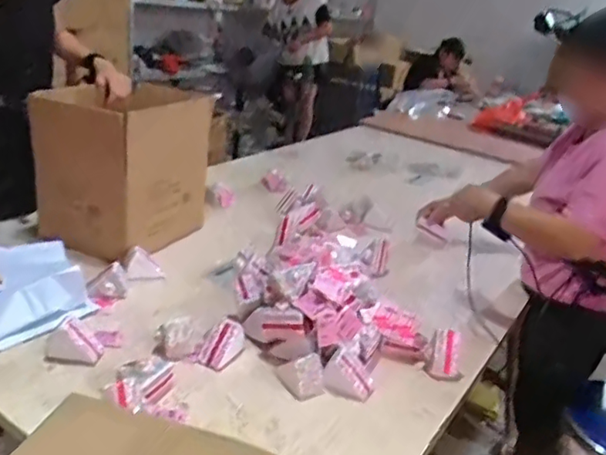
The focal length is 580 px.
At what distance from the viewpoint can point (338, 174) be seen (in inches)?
85.72

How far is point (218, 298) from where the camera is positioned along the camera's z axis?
1298 millimetres

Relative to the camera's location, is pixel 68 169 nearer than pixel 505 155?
Yes

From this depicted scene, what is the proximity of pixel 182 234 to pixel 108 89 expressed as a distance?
406mm

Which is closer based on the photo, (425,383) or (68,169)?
(425,383)

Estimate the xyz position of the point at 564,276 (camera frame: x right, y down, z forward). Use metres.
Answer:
(0.606, 0.113, 1.348)

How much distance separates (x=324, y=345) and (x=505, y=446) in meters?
1.204

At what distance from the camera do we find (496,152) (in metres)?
2.607

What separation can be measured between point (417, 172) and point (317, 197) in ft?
2.331

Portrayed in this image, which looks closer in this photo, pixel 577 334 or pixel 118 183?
pixel 118 183

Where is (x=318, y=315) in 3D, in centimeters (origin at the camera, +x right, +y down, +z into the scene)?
(2.7, 15.7, 103.7)

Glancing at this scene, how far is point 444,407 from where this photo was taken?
3.529 feet

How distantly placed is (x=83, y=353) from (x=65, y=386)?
0.058m

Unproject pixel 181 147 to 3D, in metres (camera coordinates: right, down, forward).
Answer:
(-0.291, -0.191, 1.395)

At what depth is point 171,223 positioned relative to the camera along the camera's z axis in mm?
1427

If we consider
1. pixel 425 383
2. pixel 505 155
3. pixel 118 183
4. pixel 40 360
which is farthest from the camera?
pixel 505 155

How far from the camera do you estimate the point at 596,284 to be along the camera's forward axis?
133.2 cm

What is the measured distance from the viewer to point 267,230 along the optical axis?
168.6cm

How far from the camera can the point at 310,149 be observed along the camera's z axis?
7.293 feet

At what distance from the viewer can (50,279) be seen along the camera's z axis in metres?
1.068

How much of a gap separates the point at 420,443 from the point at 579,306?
0.616 metres

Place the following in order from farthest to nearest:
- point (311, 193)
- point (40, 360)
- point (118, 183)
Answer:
point (311, 193) > point (118, 183) > point (40, 360)

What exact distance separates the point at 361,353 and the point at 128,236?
606 millimetres
